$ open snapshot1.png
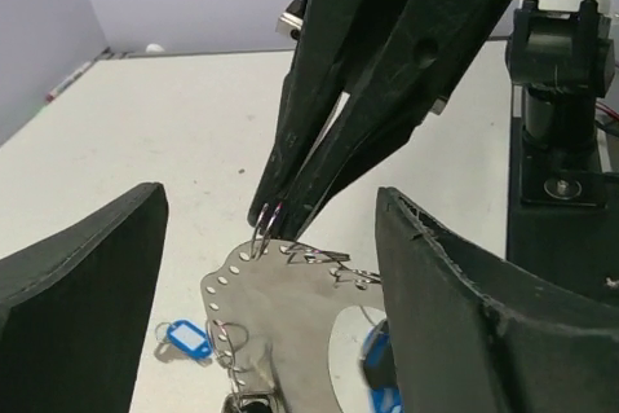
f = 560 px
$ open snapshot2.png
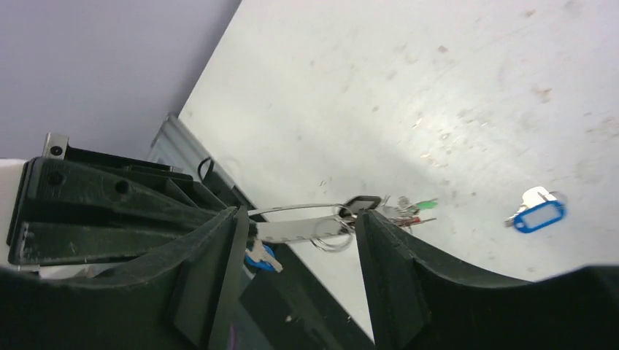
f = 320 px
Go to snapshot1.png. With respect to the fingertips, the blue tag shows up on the left side of the frame.
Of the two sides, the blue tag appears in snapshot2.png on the right.
